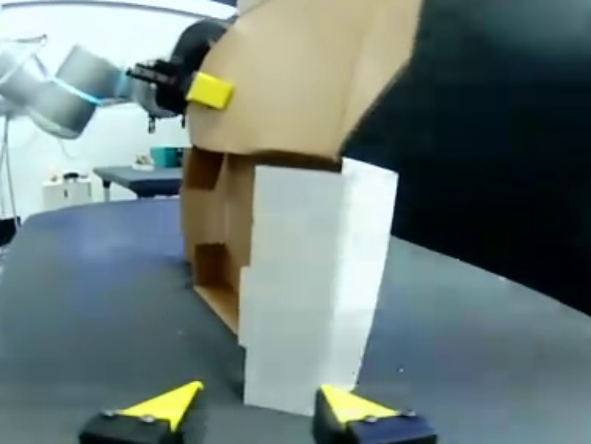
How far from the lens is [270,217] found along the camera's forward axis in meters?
0.153

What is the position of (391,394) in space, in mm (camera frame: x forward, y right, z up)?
(194, 68, -114)

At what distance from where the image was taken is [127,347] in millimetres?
205

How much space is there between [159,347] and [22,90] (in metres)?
0.466

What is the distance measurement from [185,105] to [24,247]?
1.076 ft

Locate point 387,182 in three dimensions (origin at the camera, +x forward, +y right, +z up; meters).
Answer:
(0.160, 0.047, 0.020)

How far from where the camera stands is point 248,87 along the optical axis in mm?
224

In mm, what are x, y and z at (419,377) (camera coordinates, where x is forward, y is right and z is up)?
(215, 96, -113)

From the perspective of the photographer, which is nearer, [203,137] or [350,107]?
[350,107]

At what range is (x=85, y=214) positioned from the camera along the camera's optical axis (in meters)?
0.595

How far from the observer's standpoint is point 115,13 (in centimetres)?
248.3

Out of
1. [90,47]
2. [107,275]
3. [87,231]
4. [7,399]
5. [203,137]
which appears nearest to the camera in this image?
[7,399]

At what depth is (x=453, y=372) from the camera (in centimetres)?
22.3

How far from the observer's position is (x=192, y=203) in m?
0.338

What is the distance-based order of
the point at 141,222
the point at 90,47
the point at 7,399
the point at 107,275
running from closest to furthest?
the point at 7,399, the point at 107,275, the point at 90,47, the point at 141,222

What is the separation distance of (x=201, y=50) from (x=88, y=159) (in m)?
2.921

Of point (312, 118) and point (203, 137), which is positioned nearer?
point (312, 118)

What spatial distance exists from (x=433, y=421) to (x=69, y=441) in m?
0.215

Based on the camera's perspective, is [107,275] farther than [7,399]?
Yes

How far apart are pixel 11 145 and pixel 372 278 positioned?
3.194 metres

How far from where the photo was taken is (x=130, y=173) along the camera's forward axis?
1.592 meters

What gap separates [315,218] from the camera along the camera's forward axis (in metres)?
0.149

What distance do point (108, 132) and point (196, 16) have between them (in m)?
1.670
